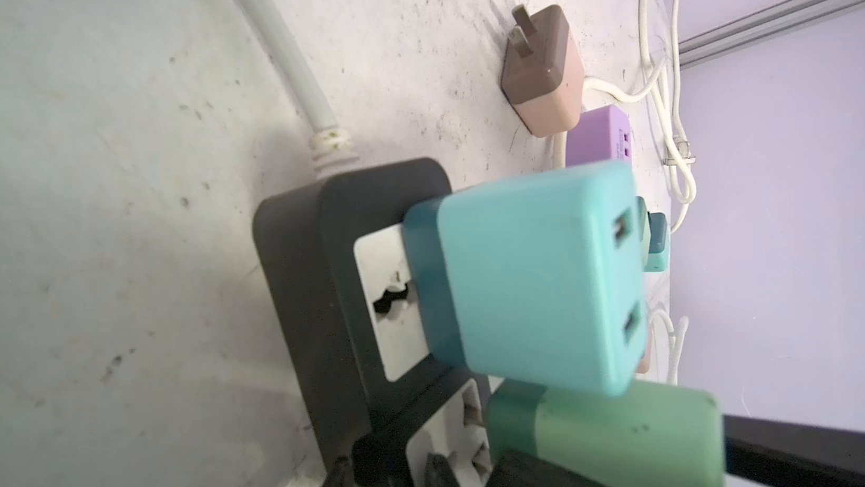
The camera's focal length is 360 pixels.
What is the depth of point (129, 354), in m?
0.076
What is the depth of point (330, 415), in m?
0.094
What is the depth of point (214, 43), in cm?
8.8
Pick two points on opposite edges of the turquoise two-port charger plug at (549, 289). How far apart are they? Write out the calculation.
True span ≈ 4.8 cm
Edge pixels: (421, 313), (643, 273)
Span in pixels = sqrt((643 - 421)^2 + (313 - 273)^2) = 226 px
